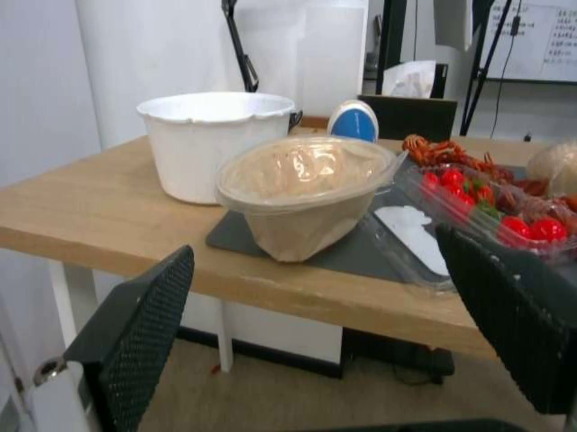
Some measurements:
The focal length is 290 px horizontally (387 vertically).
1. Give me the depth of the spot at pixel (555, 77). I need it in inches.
84.4
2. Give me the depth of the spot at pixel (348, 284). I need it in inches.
10.4
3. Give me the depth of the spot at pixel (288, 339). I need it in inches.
45.7
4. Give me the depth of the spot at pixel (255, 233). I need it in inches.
11.1
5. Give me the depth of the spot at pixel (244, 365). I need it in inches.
46.2
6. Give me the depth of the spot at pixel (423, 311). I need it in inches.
9.3
